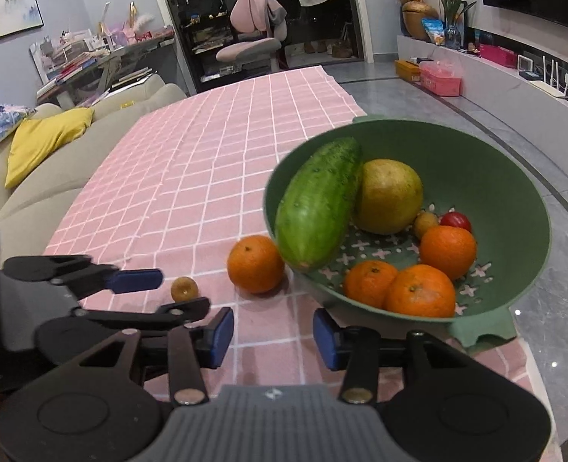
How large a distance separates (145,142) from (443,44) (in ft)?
6.723

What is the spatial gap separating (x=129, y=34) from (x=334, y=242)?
2.765m

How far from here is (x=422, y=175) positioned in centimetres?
23.5

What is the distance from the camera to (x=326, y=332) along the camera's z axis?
0.356 feet

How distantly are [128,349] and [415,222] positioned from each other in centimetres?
22.1

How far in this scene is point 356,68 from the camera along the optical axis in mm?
2231

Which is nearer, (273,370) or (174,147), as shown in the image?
(273,370)

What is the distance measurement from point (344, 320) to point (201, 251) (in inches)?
7.31

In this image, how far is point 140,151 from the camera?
549mm

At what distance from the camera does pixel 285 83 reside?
67.7 cm

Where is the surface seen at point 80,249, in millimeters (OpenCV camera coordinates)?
(-293, 23, 335)

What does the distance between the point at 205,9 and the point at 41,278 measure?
8.488ft

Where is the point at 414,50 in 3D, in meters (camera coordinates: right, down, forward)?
(1.075, -1.490, 1.820)

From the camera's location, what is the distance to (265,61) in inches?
77.84

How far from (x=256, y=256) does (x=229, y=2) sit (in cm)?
259.6

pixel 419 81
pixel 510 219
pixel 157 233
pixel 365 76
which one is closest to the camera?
pixel 510 219

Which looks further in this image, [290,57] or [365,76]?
[290,57]

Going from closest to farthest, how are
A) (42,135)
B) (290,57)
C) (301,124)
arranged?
(301,124) → (42,135) → (290,57)

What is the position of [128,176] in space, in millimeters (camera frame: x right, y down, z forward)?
(-285, -103, 464)

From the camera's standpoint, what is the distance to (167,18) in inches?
73.09

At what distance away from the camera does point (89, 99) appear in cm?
120.5

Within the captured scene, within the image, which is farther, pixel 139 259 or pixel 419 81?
pixel 419 81

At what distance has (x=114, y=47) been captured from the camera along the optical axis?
1698 millimetres
